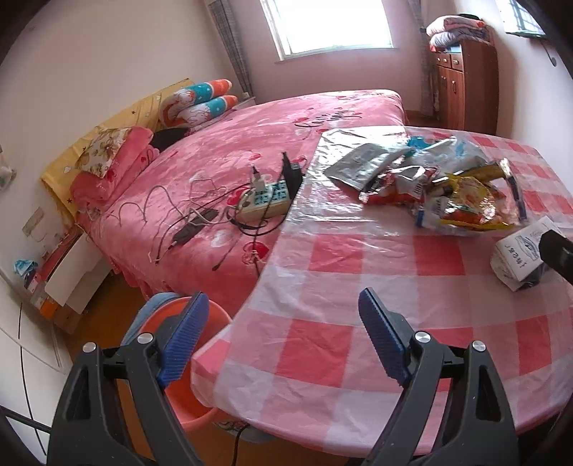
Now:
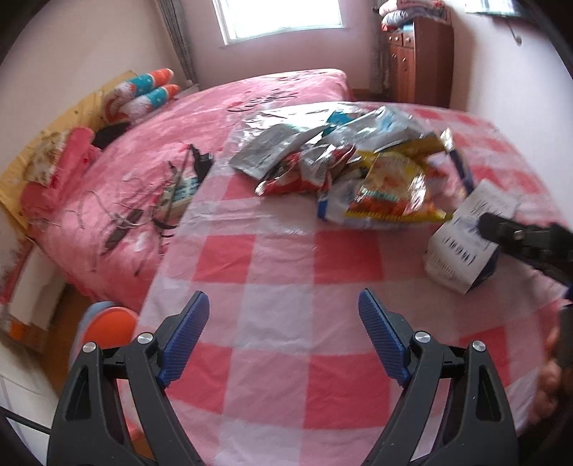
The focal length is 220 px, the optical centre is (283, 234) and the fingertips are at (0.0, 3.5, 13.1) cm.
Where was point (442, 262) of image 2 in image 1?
[503, 264]
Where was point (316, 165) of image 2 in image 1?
[415, 181]
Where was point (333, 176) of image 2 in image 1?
[426, 191]
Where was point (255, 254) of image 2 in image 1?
[366, 250]
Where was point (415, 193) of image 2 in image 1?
[487, 209]
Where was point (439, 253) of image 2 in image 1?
[502, 257]
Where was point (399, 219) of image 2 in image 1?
[476, 228]
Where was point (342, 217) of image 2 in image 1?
[435, 225]
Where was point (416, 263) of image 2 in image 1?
[486, 263]
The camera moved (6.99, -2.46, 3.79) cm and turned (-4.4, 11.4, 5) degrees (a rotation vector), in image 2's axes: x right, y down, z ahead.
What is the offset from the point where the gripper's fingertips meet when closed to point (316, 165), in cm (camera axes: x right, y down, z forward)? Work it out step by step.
Same point in image 1: (415, 181)
Lens distortion: too large to triangulate
Estimated depth ≈ 20.2 cm
Right of the camera ≈ 3.2 cm
Down from the camera ≈ -6.6 cm
Offset = (right, down, depth) − fingertips = (3.2, -6.6, 20.2) − (0.0, 3.5, 13.1) = (3.2, -10.1, 7.1) cm
Between the fingers? no
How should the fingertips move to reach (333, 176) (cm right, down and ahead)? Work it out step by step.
Same point in image 1: (426, 191)
Lens distortion: too large to triangulate
Estimated depth ≈ 20.6 cm
Right of the camera ≈ 4.9 cm
Down from the camera ≈ -5.7 cm
Offset = (right, down, depth) − fingertips = (4.9, -5.7, 20.6) − (0.0, 3.5, 13.1) = (4.9, -9.2, 7.5) cm
Between the fingers? no
